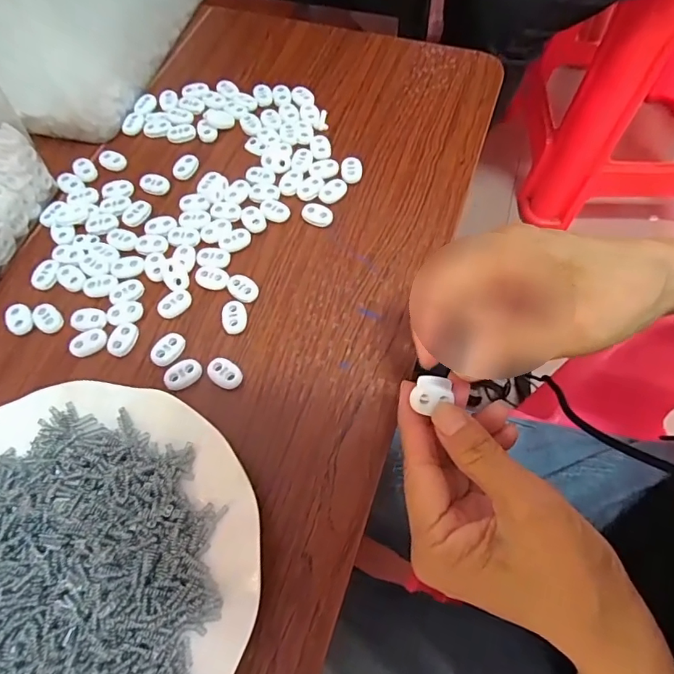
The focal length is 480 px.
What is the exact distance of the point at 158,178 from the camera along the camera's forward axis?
362mm

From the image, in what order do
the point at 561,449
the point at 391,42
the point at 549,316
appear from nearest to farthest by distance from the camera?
the point at 549,316 → the point at 561,449 → the point at 391,42

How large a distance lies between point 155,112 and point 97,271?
0.158m

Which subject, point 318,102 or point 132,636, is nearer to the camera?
point 132,636

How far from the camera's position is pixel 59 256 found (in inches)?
13.18

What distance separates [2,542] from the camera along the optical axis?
0.773 ft

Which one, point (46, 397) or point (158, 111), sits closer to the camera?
point (46, 397)

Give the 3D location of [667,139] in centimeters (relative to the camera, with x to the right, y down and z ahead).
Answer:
(77.2, -46.2, 113.0)

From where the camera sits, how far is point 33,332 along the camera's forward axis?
31.3 centimetres

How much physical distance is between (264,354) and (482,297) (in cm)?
13.9

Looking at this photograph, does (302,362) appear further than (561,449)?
No

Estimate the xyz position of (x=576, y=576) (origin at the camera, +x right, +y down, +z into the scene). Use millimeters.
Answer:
(92, 92, 187)

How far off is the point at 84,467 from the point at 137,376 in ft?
0.210

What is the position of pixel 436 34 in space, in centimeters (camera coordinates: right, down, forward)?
(26.7, -81.0, 129.7)

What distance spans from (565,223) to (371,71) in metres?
0.687

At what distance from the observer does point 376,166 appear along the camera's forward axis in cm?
36.7

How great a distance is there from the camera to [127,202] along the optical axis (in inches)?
14.03

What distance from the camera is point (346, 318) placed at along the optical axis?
308 millimetres

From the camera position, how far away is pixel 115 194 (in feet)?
1.180

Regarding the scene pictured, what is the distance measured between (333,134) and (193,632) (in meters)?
0.341

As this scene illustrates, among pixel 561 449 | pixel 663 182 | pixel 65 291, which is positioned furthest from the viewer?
pixel 663 182

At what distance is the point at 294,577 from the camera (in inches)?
9.52

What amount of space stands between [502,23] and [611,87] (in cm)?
26.8
